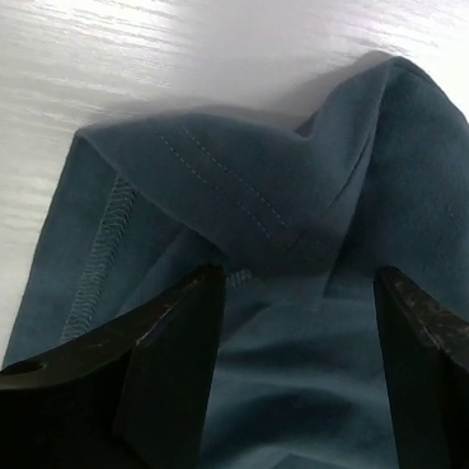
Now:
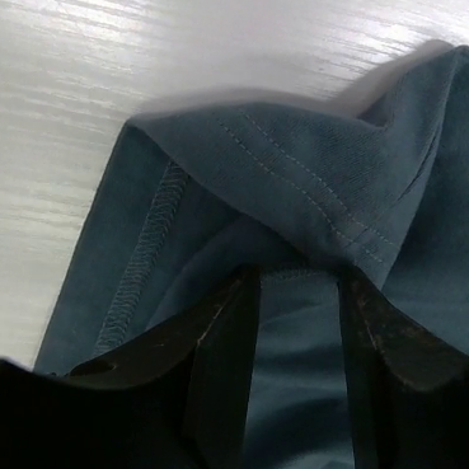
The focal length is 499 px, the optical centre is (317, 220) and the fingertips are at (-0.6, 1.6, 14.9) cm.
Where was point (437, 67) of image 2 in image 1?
[370, 79]
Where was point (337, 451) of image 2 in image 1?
[290, 444]
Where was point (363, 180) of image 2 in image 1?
[293, 189]
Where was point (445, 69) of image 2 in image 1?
[377, 80]
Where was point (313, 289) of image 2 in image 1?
[262, 290]
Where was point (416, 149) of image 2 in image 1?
[345, 158]
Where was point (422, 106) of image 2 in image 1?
[353, 116]
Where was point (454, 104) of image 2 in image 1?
[389, 114]
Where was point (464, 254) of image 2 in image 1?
[400, 257]
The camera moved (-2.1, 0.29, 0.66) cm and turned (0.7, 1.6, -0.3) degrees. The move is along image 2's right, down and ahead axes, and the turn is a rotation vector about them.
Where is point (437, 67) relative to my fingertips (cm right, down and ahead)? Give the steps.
In image 1: (370, 79)
Lens distortion: small
Without the rotation = (370, 79) rotated by (-0.7, -1.6, 0.3) degrees = (357, 86)
Shift in x = 357 - 437 = -80 px
Pixels from centre = 357 - 317 = 40 px
Depth = (focal length * move right - pixels from centre * move ahead) / shift = (499 * (-2.1) - 40 * 0.66) / (-80) = (-1047.9 - 26.4) / (-80) = -1074.3 / (-80) = 13.4 cm
Right of the camera = (x - centre x) * depth / focal length = (437 - 317) * 13.4 / 499 = 3.2 cm
Down from the camera = (y - centre y) * depth / focal length = (67 - 220) * 13.4 / 499 = -4.1 cm
From the fingertips = (right, down, depth) - fingertips = (3.2, -4.1, 13.4) - (-0.6, 1.6, 14.9) = (3.8, -5.7, -1.5) cm
Would closing now pinch that exact spot? no
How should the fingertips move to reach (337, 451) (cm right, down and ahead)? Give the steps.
In image 1: (290, 444)
Lens distortion: small
Without the rotation = (290, 444) rotated by (-0.7, -1.6, 0.3) degrees = (275, 452)
Shift in x = 275 - 337 = -62 px
Pixels from centre = 275 - 317 = -42 px
Depth = (focal length * move right - pixels from centre * move ahead) / shift = (499 * (-2.1) - (-42) * 0.66) / (-62) = (-1047.9 - (-27.72)) / (-62) = -1020.18 / (-62) = 16.5 cm
Right of the camera = (x - centre x) * depth / focal length = (337 - 317) * 16.5 / 499 = 0.7 cm
Down from the camera = (y - centre y) * depth / focal length = (451 - 220) * 16.5 / 499 = 7.6 cm
From the fingertips = (right, down, depth) - fingertips = (0.7, 7.6, 16.5) - (-0.6, 1.6, 14.9) = (1.3, 6.0, 1.6) cm
Would closing now pinch that exact spot? no
